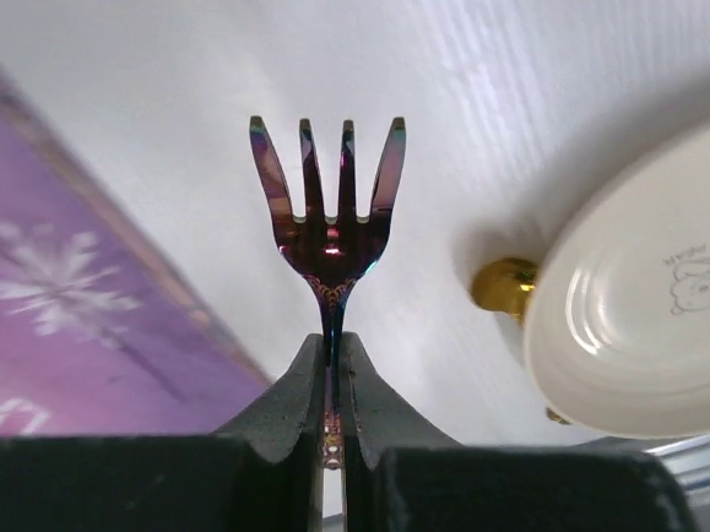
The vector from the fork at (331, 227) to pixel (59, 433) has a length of 277 millimeters.
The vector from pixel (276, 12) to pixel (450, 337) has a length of 181 millimeters.
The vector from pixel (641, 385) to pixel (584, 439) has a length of 61 millimeters.
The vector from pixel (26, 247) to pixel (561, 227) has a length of 249 millimeters.
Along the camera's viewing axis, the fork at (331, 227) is 115 millimeters out.
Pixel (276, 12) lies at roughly 173 millimeters from the camera.
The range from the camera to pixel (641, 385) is 291 millimeters.
